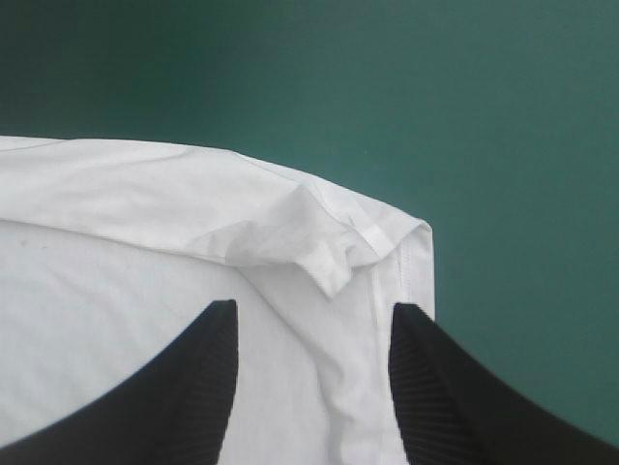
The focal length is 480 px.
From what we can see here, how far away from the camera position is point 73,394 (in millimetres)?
312

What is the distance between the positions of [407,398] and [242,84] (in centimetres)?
28.4

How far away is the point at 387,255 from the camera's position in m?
0.322

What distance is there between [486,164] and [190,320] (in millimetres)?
227

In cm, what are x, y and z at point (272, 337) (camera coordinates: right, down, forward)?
(-2.4, 8.4, 31.7)

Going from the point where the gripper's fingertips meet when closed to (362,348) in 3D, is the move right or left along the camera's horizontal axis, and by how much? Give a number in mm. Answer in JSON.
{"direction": "right", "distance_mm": 34}

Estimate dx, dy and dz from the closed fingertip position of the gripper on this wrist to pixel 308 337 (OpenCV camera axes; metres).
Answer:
(-0.001, 0.052, 0.193)

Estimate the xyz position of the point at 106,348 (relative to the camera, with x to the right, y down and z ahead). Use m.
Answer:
(-0.131, 0.090, 0.314)

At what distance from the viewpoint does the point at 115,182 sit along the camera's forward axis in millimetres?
333

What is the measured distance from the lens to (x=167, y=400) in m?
0.075

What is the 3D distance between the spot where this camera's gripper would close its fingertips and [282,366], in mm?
205

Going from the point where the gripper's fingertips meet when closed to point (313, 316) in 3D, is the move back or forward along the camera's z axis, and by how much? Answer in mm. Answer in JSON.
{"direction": "forward", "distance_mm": 195}

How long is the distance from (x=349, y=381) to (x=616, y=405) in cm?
16.6

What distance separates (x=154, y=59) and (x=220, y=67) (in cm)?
4.9

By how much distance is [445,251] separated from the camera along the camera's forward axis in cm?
32.0

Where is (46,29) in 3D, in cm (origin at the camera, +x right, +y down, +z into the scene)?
(-19.5, -13.5, 36.1)

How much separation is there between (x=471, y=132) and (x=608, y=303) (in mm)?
141

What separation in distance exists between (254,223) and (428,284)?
12.3cm

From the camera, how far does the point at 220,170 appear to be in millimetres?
330

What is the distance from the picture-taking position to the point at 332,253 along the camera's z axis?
324mm

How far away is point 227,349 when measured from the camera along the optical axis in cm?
10.7

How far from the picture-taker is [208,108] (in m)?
0.344
